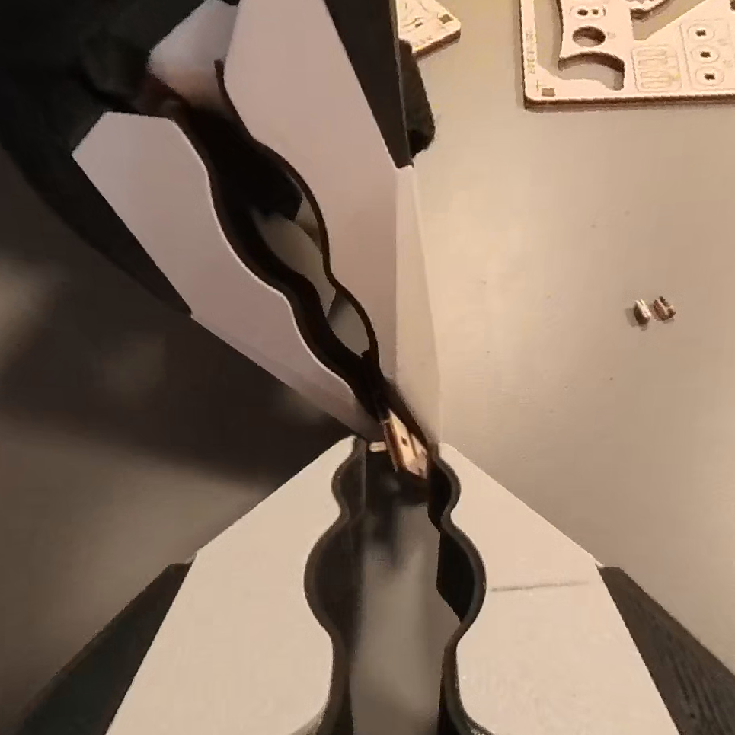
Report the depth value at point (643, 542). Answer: 0.145 m
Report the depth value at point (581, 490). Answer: 0.155 m
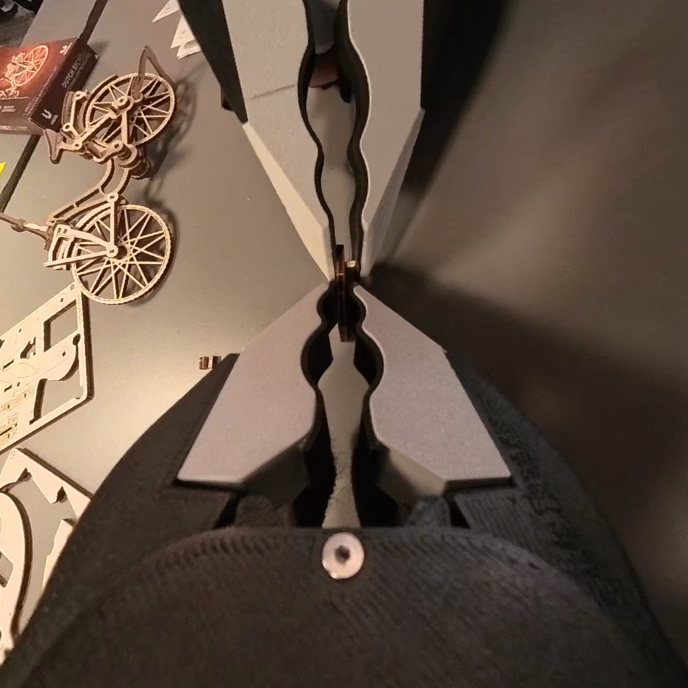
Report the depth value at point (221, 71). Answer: 0.104 m
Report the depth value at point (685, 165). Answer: 0.114 m
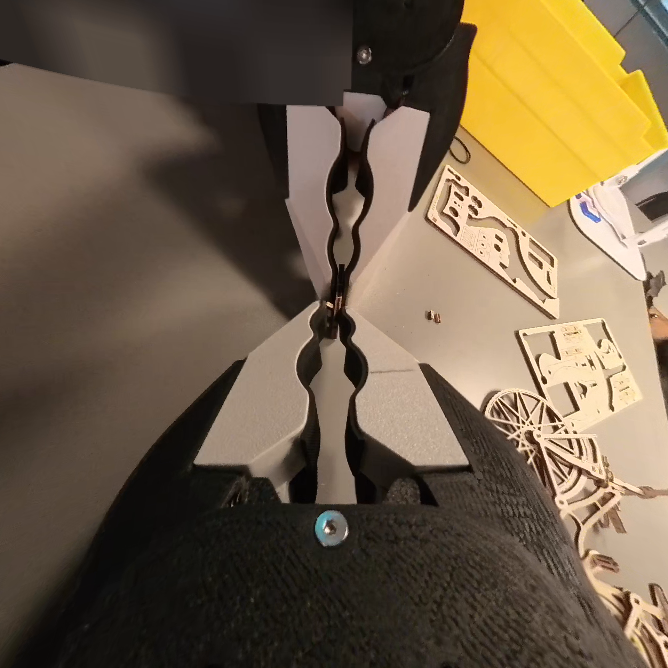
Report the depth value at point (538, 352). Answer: 0.245 m
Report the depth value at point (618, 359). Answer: 0.296 m
